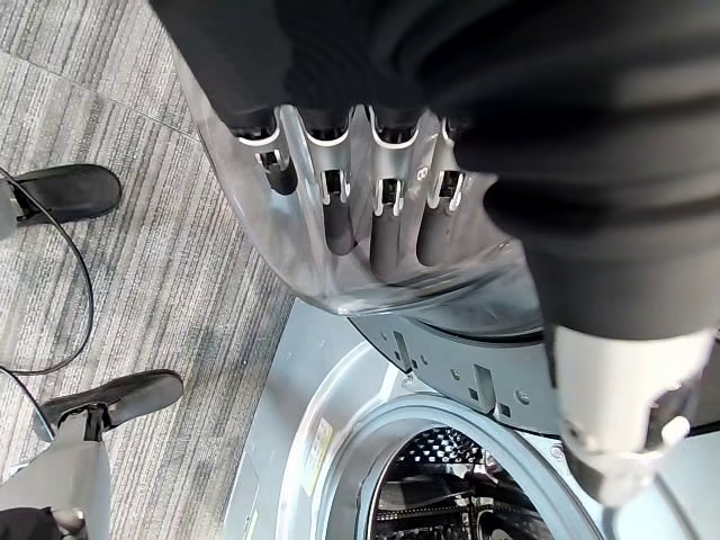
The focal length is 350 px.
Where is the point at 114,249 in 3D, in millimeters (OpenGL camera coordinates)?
(-371, 60, -517)

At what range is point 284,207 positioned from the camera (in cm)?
16.0

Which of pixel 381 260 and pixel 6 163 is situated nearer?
pixel 381 260

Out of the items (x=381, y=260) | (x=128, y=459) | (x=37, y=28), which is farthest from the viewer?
(x=128, y=459)

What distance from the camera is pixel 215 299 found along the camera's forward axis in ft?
1.962

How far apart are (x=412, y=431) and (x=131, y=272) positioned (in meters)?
0.468

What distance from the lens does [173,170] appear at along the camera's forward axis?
53.3 cm

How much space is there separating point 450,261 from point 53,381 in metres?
0.615

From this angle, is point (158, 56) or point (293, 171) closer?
point (293, 171)

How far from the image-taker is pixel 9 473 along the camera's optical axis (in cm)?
49.8

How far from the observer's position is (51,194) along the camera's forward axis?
1.446 feet

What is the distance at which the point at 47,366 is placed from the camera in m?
0.504

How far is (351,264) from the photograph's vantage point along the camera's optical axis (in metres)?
0.177

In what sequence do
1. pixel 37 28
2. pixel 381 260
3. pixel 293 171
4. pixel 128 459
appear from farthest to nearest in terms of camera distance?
pixel 128 459 → pixel 37 28 → pixel 381 260 → pixel 293 171

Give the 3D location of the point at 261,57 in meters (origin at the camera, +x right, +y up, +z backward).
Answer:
(-0.019, 0.042, -0.064)

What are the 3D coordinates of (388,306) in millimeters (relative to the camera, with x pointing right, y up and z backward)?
(13, -10, -214)

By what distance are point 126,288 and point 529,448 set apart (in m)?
0.569

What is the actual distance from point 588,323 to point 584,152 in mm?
29

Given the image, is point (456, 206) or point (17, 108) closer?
point (456, 206)

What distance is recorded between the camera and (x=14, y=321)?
1.562 ft

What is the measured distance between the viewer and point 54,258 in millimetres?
487

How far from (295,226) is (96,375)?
55.4 centimetres

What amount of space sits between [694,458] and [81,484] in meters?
0.461
